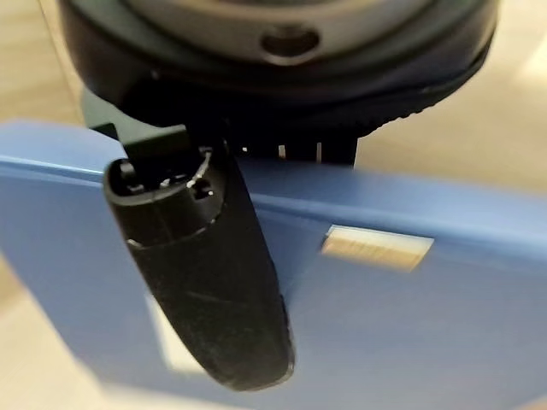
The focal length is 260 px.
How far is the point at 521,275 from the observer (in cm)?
7.8

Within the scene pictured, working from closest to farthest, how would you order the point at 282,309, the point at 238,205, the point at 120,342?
the point at 238,205 → the point at 282,309 → the point at 120,342

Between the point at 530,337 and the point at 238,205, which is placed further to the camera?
the point at 530,337

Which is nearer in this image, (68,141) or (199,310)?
(199,310)

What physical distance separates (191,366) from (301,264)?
0.11 metres

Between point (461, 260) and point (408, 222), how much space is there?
2.0 centimetres

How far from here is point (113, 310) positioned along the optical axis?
0.394ft

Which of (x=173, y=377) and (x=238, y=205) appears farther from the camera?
(x=173, y=377)

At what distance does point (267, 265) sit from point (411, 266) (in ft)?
0.15

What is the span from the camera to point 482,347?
9.8 centimetres

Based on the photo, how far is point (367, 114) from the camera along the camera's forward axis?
6.2 centimetres

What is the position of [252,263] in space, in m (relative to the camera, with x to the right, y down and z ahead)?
(-0.005, 0.013, 0.067)

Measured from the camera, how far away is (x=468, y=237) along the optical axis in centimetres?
7.6

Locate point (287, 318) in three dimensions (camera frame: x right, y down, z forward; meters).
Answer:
(0.006, 0.040, 0.098)

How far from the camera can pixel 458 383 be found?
11.5cm

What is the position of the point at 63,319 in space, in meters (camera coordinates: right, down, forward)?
(-0.106, 0.054, 0.130)

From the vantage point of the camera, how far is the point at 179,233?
0.05m

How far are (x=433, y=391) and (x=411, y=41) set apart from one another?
0.15 m

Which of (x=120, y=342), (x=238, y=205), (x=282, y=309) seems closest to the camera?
(x=238, y=205)

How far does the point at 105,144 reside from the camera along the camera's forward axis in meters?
0.09

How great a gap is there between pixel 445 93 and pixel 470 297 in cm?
6.5

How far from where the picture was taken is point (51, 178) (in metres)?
0.08

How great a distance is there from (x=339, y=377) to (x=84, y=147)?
0.478 ft
